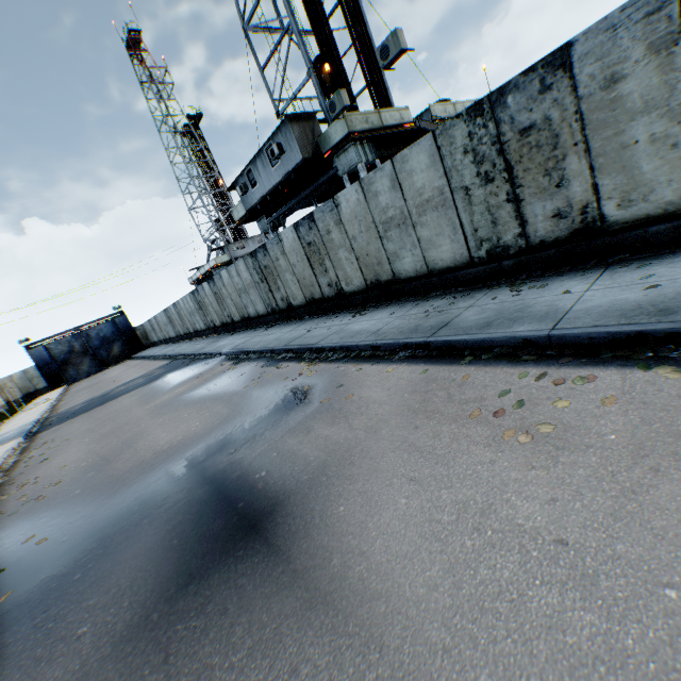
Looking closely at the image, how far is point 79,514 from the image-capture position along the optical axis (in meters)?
5.17

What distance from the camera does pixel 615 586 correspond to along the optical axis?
5.73ft

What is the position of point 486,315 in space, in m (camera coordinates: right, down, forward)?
(2.47, -0.42, 5.74)

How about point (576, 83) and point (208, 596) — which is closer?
point (208, 596)

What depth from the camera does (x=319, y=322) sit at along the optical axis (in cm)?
1165

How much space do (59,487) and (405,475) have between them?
7326mm

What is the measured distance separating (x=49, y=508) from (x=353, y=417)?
18.7 ft

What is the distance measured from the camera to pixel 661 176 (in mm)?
5023

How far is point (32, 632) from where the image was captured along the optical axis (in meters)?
3.13

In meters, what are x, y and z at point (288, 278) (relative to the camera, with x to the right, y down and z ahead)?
(-2.09, -2.53, 13.82)

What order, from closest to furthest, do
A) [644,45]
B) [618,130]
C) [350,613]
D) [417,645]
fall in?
[417,645] → [350,613] → [644,45] → [618,130]

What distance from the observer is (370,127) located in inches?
596

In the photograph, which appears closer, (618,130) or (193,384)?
(618,130)

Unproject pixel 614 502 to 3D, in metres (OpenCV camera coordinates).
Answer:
(1.73, 1.02, 2.15)

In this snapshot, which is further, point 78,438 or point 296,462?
point 78,438

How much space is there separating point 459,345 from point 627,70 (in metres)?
4.49

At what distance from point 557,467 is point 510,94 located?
6.32 meters

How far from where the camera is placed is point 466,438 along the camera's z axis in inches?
129

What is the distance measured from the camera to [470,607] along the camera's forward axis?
75.5 inches

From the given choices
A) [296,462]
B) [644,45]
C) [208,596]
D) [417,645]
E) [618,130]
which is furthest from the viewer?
[618,130]

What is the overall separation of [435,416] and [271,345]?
812 cm

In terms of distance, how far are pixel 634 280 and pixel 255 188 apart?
18413mm

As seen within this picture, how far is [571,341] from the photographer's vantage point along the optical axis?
13.3ft
